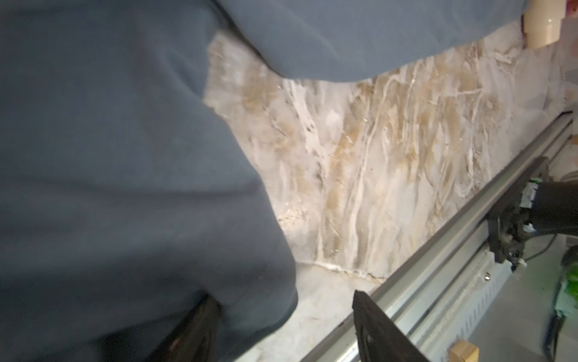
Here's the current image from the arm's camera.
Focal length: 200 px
The distance between the lens and the metal rail at (469, 225) is 22.5 cm.
The distance between the lens and the spot at (334, 167) is 12.6 cm.
The distance between the lens and the spot at (330, 141) is 12.3 cm.
The distance between the lens and the spot at (505, 53) is 24.1 cm.
The distance between the lens and the spot at (464, 241) is 22.4 cm.
The distance between the lens and the spot at (287, 262) is 10.8 cm.
The camera's distance to the spot at (414, 56) comes out to 15.6 cm.
